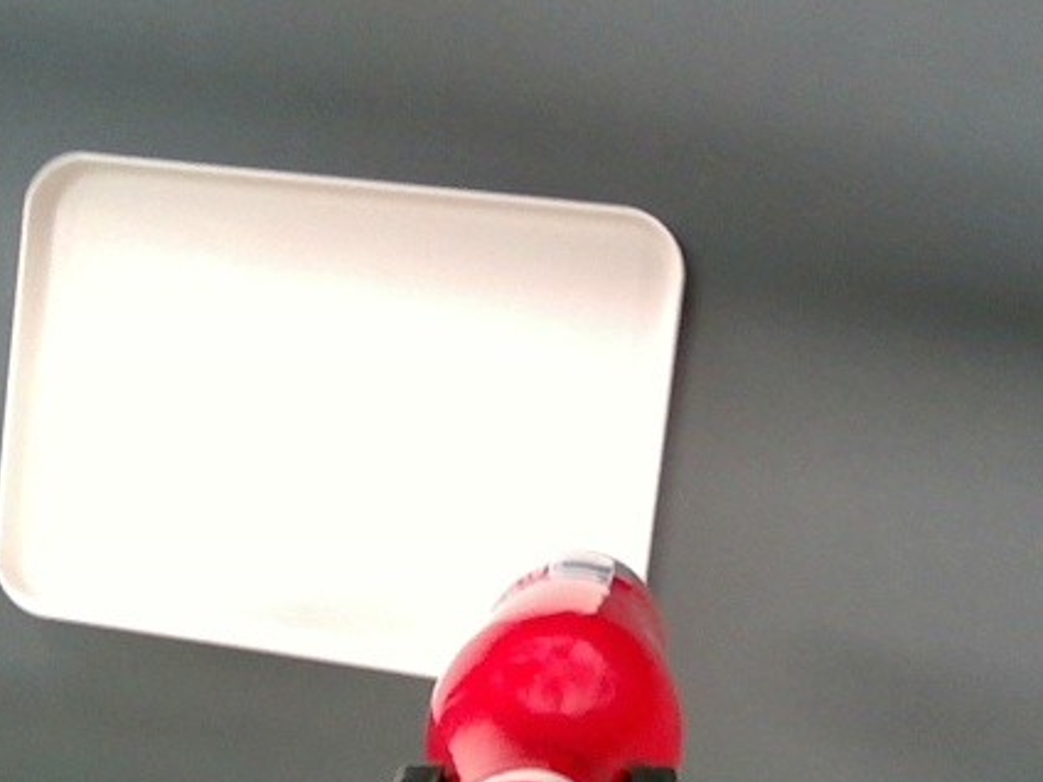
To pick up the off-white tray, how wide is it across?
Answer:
Approx. 10.4 inches.
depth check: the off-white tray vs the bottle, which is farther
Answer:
The off-white tray.
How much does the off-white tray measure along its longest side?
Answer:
Approx. 14.6 inches.
